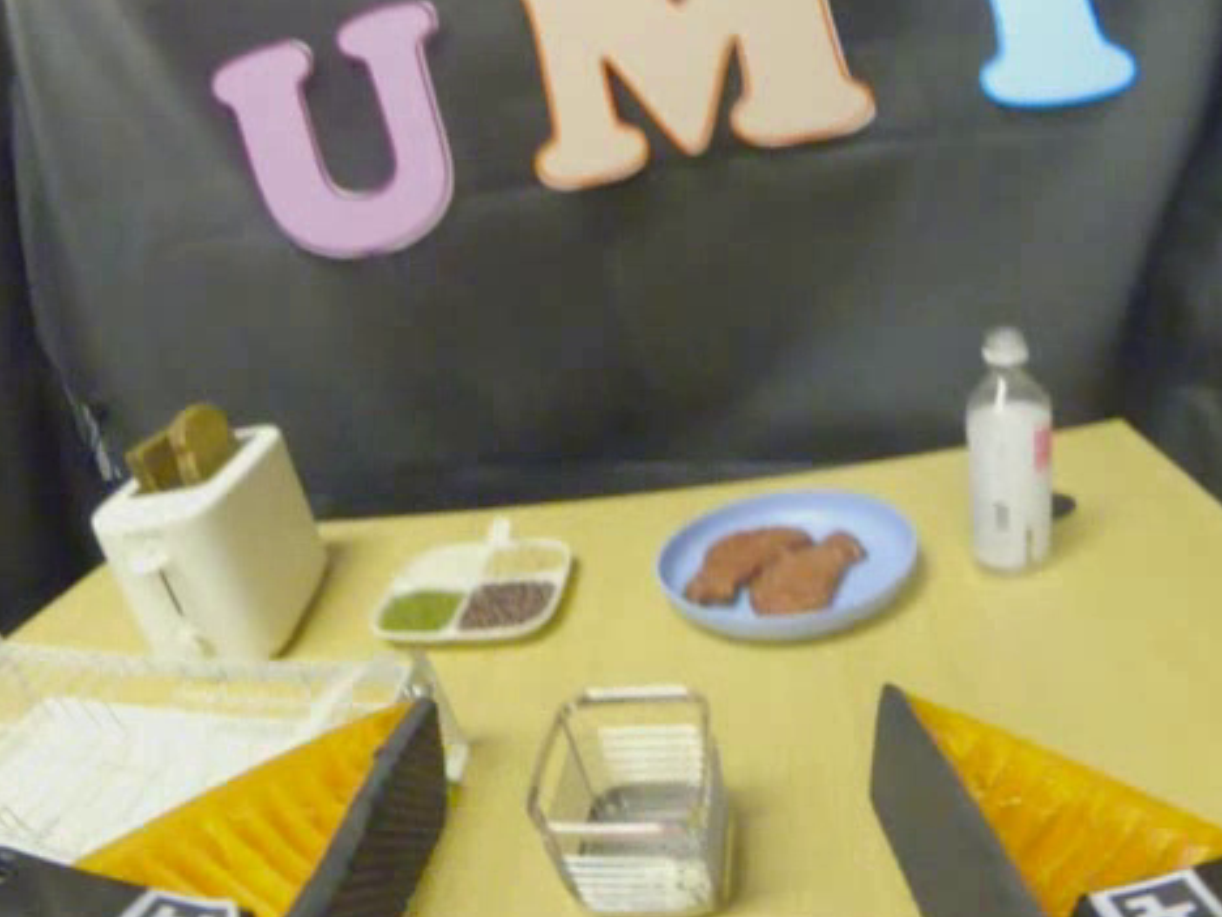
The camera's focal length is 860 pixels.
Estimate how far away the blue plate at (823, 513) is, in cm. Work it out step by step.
Real size ≈ 20.4 cm
Edges: (659, 573), (917, 559)
Apparent size = √((917 − 659)² + (573 − 559)²) = 258 px
Depth = focal length × real size / apparent size = 860 × 20.4 / 258 = 68.0 cm
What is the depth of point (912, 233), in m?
0.843
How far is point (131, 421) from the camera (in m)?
1.078
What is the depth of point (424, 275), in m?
0.936
